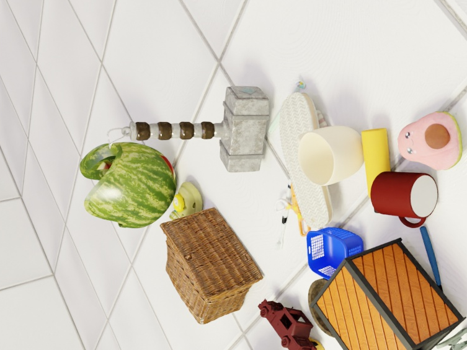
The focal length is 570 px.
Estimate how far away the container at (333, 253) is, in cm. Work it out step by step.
Edge pixels: (306, 249), (364, 249)
Physical span across the line of sight ≈ 11.1 cm
Apparent span = 364 − 306 = 58 px
Distance from the camera = focal length × physical span ÷ apparent span = 570 × 11.1 ÷ 58 = 109.1 cm
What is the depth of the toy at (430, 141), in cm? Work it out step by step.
Edge pixels: (397, 141), (461, 141)
Physical span across the line of sight ≈ 9.9 cm
Apparent span = 461 − 397 = 64 px
Distance from the camera = focal length × physical span ÷ apparent span = 570 × 9.9 ÷ 64 = 88.2 cm
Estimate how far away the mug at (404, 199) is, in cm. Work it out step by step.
Edge pixels: (370, 198), (438, 198)
Physical span across the line of sight ≈ 11.1 cm
Apparent span = 438 − 370 = 68 px
Distance from the camera = focal length × physical span ÷ apparent span = 570 × 11.1 ÷ 68 = 93.0 cm
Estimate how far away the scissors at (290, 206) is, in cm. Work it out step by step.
Edge pixels: (288, 185), (308, 232)
Physical span across the line of sight ≈ 10.9 cm
Apparent span = √((308 − 288)² + (232 − 185)²) = 51 px
Distance from the camera = focal length × physical span ÷ apparent span = 570 × 10.9 ÷ 51 = 121.8 cm
